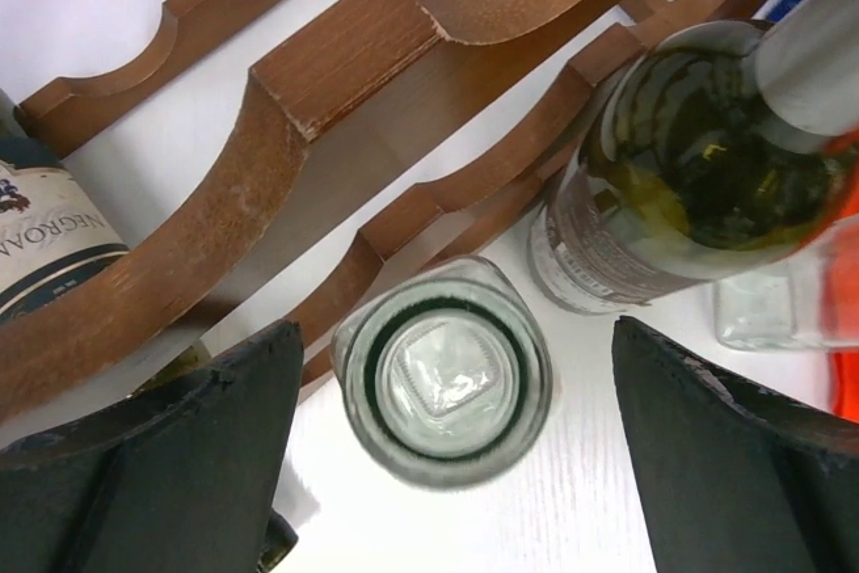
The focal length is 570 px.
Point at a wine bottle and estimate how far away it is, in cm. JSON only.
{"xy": [714, 168], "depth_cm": 14.2}
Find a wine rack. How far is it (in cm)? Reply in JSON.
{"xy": [413, 53], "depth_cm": 8.4}
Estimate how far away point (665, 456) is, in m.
0.110
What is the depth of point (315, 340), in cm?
20.2
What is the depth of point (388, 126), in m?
0.095
